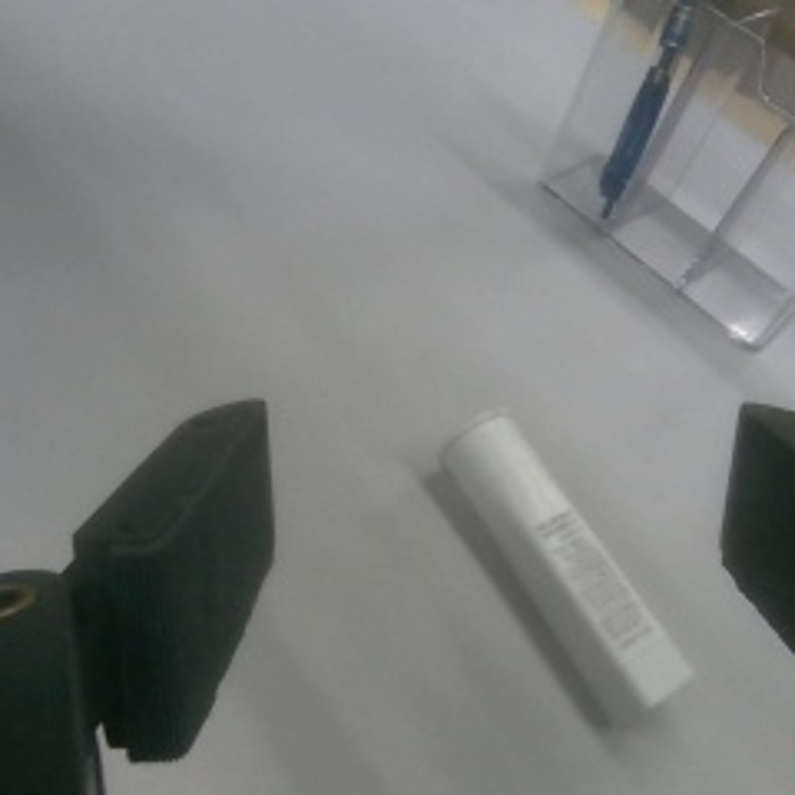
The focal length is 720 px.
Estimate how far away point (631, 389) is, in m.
0.27
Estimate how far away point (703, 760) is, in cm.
19.0
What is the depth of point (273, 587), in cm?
18.8
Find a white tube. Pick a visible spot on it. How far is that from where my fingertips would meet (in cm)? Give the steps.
Where the fingertips would meet: pixel (489, 439), depth ≈ 11.2 cm
White tube: pixel (571, 564), depth ≈ 19.0 cm
Ahead = object depth - fingertip depth = 19.0 - 11.2 = 7.8 cm
Right of the fingertips ≈ 2.8 cm
Down from the fingertips ≈ 3.8 cm
Total distance = √(ahead² + right² + down²) = √(7.8² + 2.8² + 3.8²) = 9.1 cm
